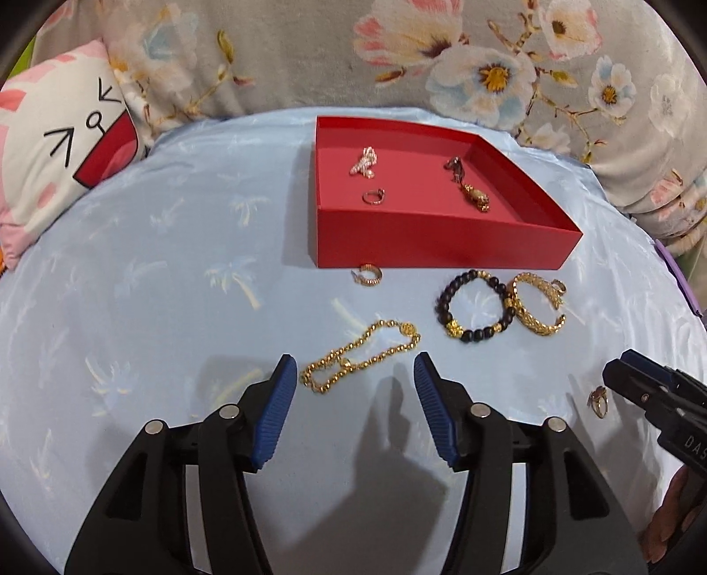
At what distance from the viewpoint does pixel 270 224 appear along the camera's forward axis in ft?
0.707

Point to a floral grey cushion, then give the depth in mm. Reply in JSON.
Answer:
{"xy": [353, 53], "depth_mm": 325}

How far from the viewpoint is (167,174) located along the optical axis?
0.271 metres

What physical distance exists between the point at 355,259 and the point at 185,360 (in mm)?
125

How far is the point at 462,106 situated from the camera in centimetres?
40.5

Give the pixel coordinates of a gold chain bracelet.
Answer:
(360, 356)

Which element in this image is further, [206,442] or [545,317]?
[545,317]

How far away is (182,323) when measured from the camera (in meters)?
0.142

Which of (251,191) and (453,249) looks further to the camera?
(251,191)

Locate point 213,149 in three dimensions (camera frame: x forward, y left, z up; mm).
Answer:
(309, 196, 192)

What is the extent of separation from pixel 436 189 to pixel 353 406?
0.251m

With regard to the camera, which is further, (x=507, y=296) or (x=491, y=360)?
(x=507, y=296)

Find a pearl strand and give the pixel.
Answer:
(364, 161)

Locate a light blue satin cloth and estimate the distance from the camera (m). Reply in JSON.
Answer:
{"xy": [154, 309], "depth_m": 0.145}

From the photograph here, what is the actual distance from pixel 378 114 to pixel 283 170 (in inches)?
9.24

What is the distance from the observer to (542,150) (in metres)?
0.452

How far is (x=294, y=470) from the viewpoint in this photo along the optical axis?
9.8 cm

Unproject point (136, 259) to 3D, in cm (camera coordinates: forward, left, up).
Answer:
(17.3, 18.2, 2.3)

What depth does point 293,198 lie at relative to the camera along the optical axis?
0.813 feet

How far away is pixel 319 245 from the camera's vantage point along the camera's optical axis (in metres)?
0.170

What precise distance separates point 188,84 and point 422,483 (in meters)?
0.609

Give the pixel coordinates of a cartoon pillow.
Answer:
(58, 150)

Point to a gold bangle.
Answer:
[536,309]
